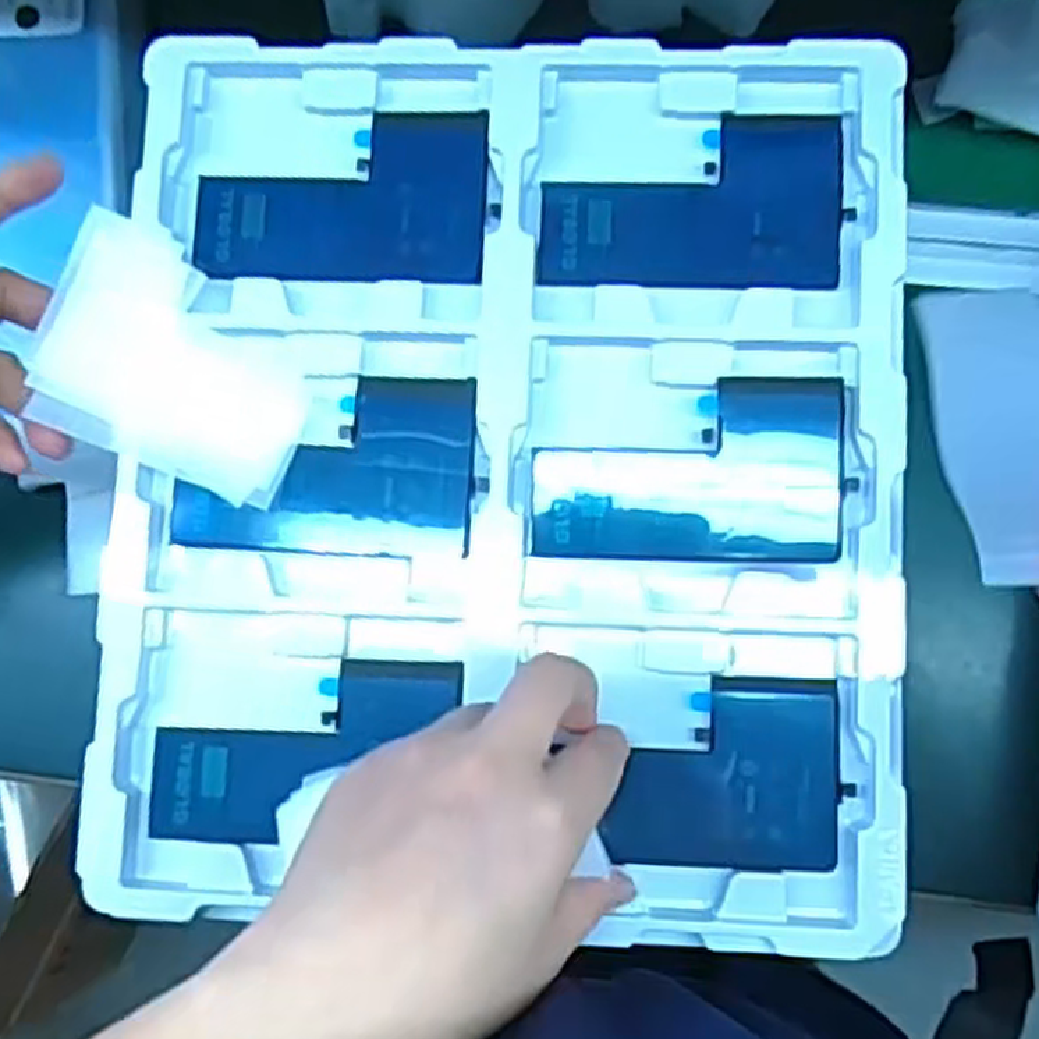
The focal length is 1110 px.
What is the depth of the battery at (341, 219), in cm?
41.3
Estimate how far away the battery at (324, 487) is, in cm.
40.2
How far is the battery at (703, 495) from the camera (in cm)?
39.3
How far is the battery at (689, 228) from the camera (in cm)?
40.6
